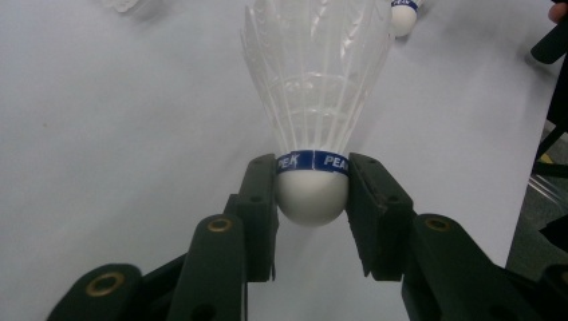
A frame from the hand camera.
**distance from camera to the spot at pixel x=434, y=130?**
8.6 in

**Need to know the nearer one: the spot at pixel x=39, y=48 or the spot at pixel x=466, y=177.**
the spot at pixel x=39, y=48

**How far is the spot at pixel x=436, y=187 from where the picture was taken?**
7.7 in

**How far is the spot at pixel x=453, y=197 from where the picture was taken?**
7.8 in

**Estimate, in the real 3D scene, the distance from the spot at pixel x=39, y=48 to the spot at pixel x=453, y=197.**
10.9 in

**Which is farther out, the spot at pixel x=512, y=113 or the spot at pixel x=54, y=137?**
the spot at pixel x=512, y=113

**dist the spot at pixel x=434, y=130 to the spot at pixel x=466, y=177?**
1.6 in

